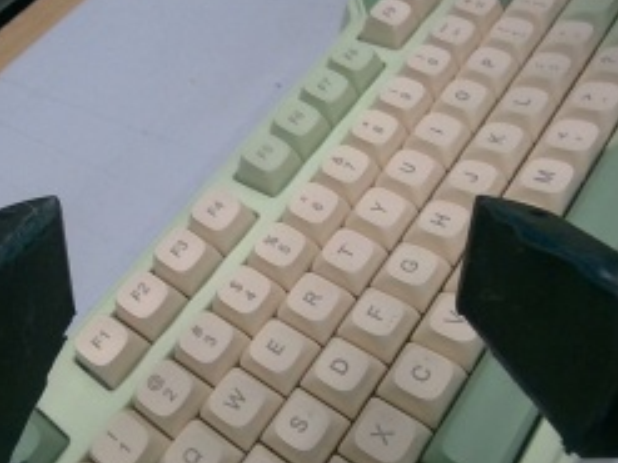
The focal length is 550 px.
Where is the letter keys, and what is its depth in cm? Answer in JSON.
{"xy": [296, 341], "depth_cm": 15.6}
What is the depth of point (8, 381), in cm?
8.1
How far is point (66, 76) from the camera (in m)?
0.338
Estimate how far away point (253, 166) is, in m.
0.191
